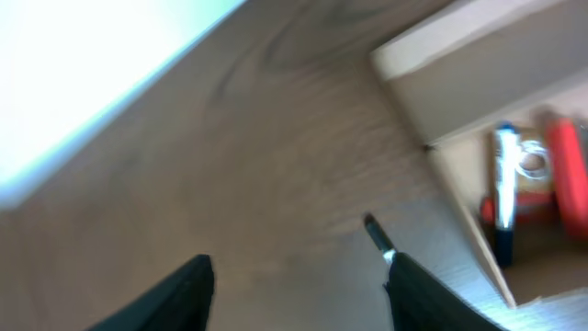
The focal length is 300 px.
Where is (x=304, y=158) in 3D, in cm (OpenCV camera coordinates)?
(1.1, -1.0, 38.7)

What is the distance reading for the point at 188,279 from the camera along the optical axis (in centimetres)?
7.7

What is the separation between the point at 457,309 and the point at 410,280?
0.014m

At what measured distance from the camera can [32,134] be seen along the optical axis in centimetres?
48.1

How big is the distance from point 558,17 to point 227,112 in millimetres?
391

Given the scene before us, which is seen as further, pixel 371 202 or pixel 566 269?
pixel 371 202

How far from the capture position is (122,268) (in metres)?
0.501

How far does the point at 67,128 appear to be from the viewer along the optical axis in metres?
0.505

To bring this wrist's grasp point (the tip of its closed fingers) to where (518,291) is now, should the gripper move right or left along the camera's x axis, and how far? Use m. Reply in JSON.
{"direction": "right", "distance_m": 0.180}

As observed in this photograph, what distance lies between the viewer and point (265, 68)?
1.345ft

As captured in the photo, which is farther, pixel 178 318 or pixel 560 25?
pixel 560 25

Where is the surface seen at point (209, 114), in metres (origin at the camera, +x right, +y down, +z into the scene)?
(-0.129, -0.077, 0.442)

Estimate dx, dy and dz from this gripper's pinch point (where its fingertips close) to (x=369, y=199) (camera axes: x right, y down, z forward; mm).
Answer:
(89, 7, 261)

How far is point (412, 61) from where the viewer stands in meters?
0.336

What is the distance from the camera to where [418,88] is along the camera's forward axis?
340mm

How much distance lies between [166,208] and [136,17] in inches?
10.63

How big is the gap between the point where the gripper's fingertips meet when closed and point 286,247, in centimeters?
30.8

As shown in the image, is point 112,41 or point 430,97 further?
point 112,41

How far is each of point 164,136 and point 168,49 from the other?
0.132 metres

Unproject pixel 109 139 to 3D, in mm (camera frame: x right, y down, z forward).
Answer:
(-326, -47, 518)

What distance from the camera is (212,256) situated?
1.429 ft

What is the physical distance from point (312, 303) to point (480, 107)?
0.292 m

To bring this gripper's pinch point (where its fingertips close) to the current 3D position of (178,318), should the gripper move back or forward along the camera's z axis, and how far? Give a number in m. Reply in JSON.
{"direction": "back", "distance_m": 0.023}

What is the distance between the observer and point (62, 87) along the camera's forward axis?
0.417 metres

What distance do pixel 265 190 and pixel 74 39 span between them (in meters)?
0.298

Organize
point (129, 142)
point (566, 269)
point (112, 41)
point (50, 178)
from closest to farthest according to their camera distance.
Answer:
point (566, 269) → point (112, 41) → point (129, 142) → point (50, 178)

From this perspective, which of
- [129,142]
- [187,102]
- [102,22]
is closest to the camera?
[102,22]
